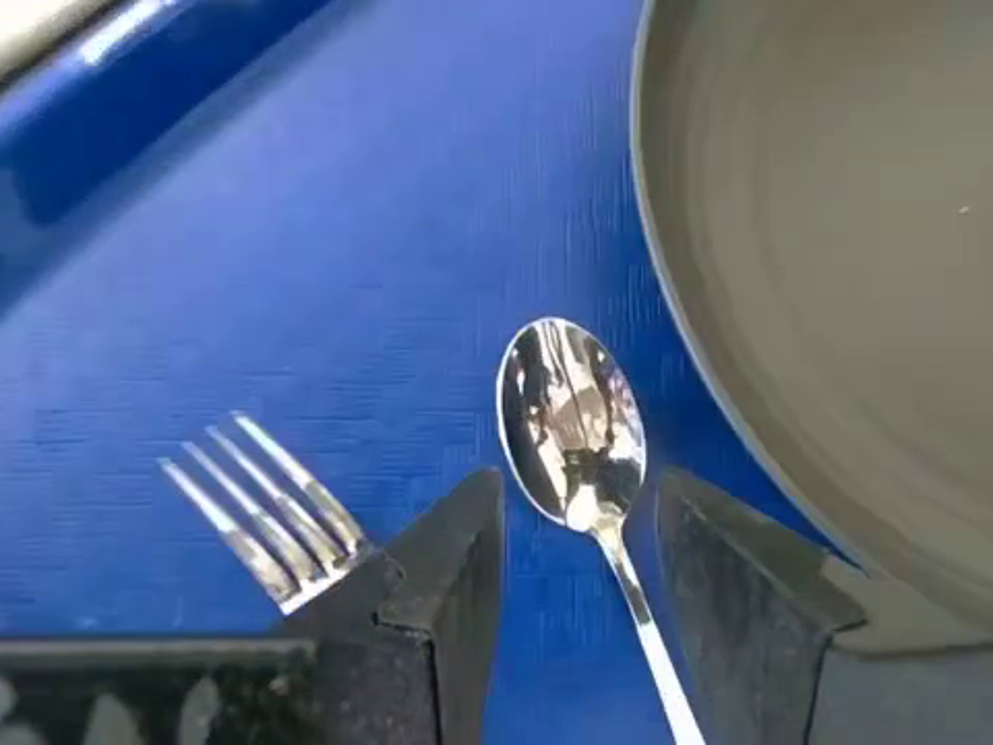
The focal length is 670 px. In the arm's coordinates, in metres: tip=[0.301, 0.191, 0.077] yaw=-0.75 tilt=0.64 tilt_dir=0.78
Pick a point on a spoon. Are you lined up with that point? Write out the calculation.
Spoon: pixel (574, 423)
Where the gripper would land if it went straight down: (553, 528)
Gap right in the picture ≈ 0.006 m
Gap up in the picture ≈ 0.026 m
Picture right, in the arm's axes = (cos(yaw), sin(yaw)) = (cos(-0.75), sin(-0.75)) = (0.732, -0.682)
Picture up, in the arm's axes = (-sin(yaw), cos(yaw)) = (0.682, 0.732)
Move = gap right × picture right + gap up × picture up = 0.006 × (0.732, -0.682) + 0.026 × (0.682, 0.732) = (0.022, 0.015) m
Target = tip + move = (0.301, 0.191) + (0.022, 0.015) = (0.323, 0.206) m
Distance to move = √(0.022² + 0.015²) = 0.027 m
Lined up (within 0.02 m)? 0.027 ≥ 0.02, so no
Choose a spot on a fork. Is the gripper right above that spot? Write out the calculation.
Fork: pixel (303, 572)
Where the gripper would land if it went straight down: (553, 528)
Gap right in the picture ≈ -0.068 m
Gap up in the picture ≈ -0.011 m
Picture right, in the arm's axes = (cos(yaw), sin(yaw)) = (cos(-0.75), sin(-0.75)) = (0.732, -0.682)
Picture up, in the arm's axes = (-sin(yaw), cos(yaw)) = (0.682, 0.732)
Move = gap right × picture right + gap up × picture up = -0.068 × (0.732, -0.682) + (-0.011) × (0.682, 0.732) = (-0.057, 0.038) m
Target = tip + move = (0.301, 0.191) + (-0.057, 0.038) = (0.244, 0.229) m
Distance to move = √((-0.057)² + 0.038²) = 0.069 m
Lined up (within 0.02 m)? 0.069 ≥ 0.02, so no
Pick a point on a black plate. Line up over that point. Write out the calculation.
Black plate: pixel (929, 311)
Where the gripper would land if it went straight down: (553, 528)
Gap right in the picture ≈ 0.113 m
Gap up in the picture ≈ 0.061 m
Picture right, in the arm's axes = (cos(yaw), sin(yaw)) = (cos(-0.75), sin(-0.75)) = (0.732, -0.682)
Picture up, in the arm's axes = (-sin(yaw), cos(yaw)) = (0.682, 0.732)
Move = gap right × picture right + gap up × picture up = 0.113 × (0.732, -0.682) + 0.061 × (0.682, 0.732) = (0.124, -0.032) m
Target = tip + move = (0.301, 0.191) + (0.124, -0.032) = (0.425, 0.159) m
Distance to move = √(0.124² + (-0.032)²) = 0.128 m
Lined up before moving (within 0.02 m)? 0.128 ≥ 0.02, so no
